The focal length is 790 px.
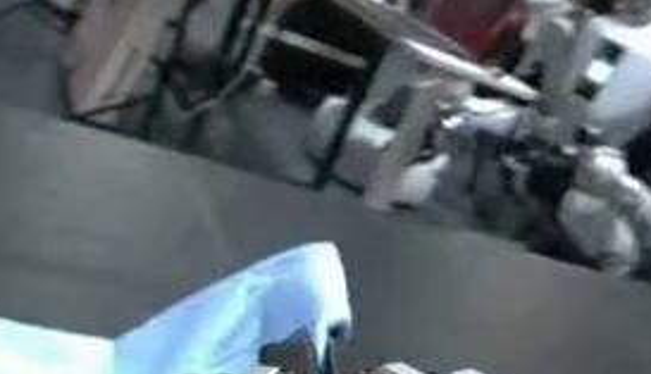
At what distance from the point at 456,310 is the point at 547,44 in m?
1.859

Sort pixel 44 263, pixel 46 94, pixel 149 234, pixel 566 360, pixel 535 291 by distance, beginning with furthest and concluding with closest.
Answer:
pixel 46 94 > pixel 535 291 > pixel 566 360 > pixel 149 234 > pixel 44 263

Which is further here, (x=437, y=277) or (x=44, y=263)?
(x=437, y=277)

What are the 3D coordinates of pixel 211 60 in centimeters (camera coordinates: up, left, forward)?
(37.6, 34.3, 231.7)

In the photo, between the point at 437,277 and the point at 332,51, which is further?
the point at 332,51

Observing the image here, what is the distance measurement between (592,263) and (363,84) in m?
0.890

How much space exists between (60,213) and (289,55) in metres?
3.661

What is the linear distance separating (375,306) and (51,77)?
8.576ft

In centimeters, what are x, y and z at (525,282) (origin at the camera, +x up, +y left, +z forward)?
(-8.2, -17.2, 68.7)

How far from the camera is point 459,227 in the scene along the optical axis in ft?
10.879

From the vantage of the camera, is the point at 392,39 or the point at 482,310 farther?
the point at 392,39

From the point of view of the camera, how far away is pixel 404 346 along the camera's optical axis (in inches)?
19.65

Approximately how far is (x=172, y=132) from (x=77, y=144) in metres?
2.015

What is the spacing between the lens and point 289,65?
13.373 feet

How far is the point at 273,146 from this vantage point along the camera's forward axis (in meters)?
3.220

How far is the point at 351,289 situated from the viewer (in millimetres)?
535

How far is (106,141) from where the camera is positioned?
1.877ft

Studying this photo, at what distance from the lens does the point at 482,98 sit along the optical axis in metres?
2.282

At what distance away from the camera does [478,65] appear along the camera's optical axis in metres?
1.806

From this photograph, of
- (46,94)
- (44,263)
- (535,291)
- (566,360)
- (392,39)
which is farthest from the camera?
(46,94)

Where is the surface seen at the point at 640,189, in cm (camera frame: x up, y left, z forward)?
(-0.5, -69.5, 176.7)

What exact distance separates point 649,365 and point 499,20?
51.69 inches

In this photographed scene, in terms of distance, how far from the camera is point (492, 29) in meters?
1.838
